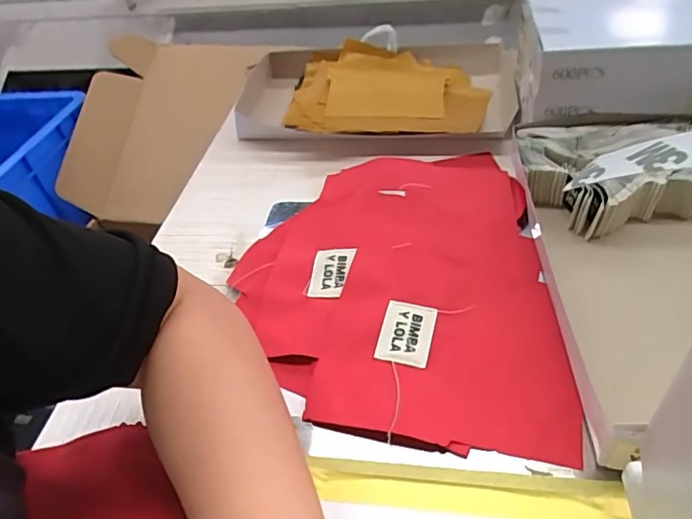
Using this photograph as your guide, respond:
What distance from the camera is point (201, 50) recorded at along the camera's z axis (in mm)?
840

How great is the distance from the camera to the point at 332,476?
306mm

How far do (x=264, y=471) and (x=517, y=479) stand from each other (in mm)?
151

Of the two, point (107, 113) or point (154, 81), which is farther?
point (107, 113)

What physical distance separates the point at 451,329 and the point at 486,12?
95.3 centimetres

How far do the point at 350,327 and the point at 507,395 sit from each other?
11.1 centimetres

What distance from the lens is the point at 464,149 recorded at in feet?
1.88

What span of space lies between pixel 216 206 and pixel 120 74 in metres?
0.48

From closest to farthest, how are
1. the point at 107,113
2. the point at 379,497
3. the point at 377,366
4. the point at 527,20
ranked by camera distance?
the point at 379,497, the point at 377,366, the point at 527,20, the point at 107,113

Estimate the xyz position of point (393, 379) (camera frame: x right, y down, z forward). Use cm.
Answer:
(3.1, 7.9, 34.4)

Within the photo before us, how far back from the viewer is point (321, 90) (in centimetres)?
67.3

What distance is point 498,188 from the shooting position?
489 mm

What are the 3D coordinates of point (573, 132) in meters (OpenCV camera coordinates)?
(0.211, -0.118, 0.489)

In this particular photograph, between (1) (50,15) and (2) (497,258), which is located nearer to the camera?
(2) (497,258)

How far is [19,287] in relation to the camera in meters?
0.22

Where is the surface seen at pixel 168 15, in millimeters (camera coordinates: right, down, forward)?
(-357, -490, 1057)

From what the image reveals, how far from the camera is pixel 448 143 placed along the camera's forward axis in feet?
1.89

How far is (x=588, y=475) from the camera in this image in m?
0.29

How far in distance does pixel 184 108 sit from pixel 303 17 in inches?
15.97

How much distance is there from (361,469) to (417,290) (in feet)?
0.44

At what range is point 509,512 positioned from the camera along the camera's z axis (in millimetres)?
282

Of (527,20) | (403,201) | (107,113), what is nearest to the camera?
(403,201)

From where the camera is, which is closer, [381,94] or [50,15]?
[381,94]
